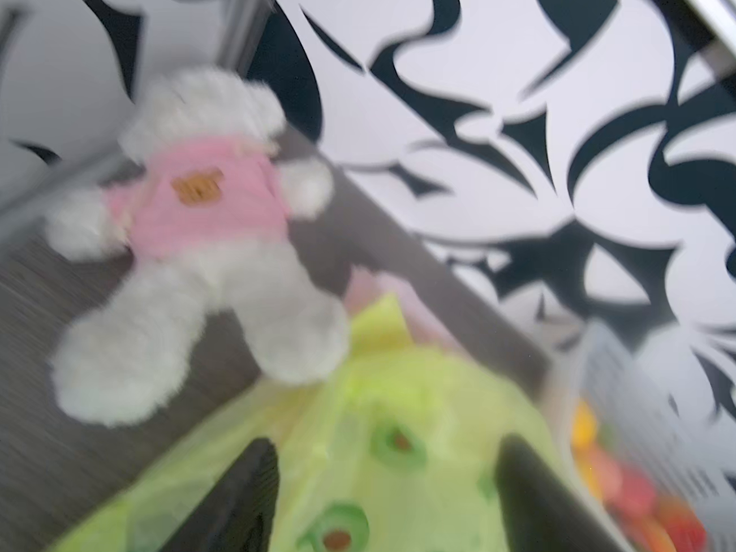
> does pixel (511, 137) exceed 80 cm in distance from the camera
no
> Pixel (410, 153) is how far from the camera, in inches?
That's 20.0 in.
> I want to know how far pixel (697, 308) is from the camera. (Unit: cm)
Roughly 52.1 cm from the viewpoint.
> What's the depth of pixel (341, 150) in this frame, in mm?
537 mm or so.
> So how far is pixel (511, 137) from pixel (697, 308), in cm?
About 35.6 cm, straight-line.
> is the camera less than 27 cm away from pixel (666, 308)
no
